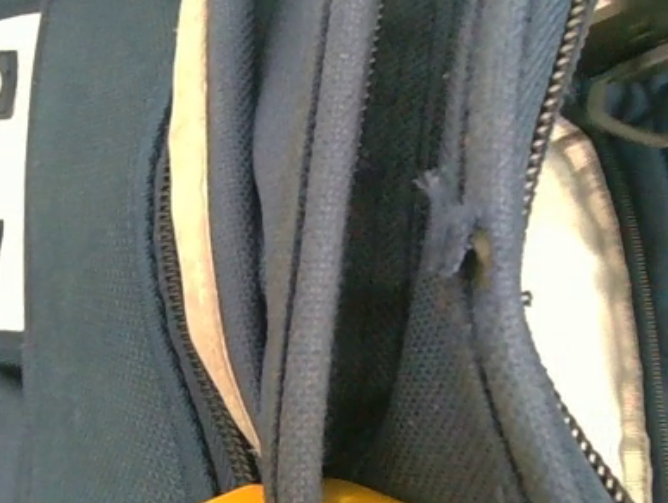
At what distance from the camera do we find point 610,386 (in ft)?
0.83

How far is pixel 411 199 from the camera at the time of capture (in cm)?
8.1

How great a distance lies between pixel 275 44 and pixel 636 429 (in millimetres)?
222

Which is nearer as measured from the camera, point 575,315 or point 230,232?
point 230,232

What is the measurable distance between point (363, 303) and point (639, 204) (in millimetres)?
207

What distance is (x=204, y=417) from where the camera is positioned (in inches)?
3.97

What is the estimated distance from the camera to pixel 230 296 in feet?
0.27

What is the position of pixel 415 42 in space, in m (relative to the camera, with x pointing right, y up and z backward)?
(0.009, 0.024, -0.080)

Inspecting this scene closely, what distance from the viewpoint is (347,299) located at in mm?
85

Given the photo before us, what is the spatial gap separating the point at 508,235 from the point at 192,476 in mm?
63

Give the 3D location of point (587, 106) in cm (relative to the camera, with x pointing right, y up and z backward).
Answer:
(9.0, 5.2, -24.8)

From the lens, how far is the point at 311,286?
67mm

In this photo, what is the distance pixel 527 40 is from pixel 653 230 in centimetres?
20.9

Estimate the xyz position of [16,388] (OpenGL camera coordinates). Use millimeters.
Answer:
(-113, -49, -231)

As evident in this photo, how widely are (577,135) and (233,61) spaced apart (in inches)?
8.25

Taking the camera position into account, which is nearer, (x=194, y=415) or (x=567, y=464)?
(x=567, y=464)

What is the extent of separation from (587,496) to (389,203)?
0.04 m

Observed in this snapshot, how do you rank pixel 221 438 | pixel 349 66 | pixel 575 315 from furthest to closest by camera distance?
pixel 575 315 → pixel 221 438 → pixel 349 66

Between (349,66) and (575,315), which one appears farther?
(575,315)

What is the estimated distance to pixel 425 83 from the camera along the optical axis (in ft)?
0.26

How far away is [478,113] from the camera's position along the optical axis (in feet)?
0.23

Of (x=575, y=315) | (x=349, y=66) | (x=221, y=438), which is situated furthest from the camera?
(x=575, y=315)

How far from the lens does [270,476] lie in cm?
7.0
